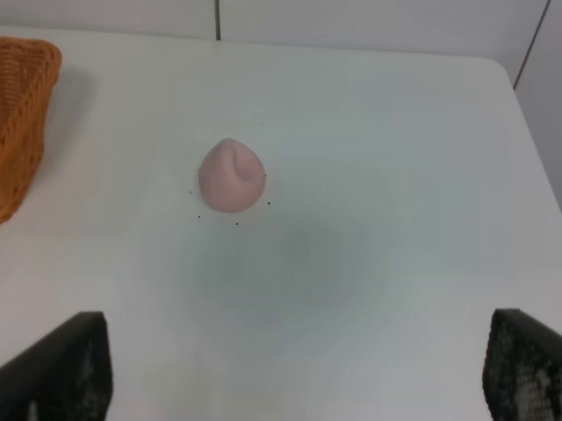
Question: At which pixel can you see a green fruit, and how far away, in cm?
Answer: not in view

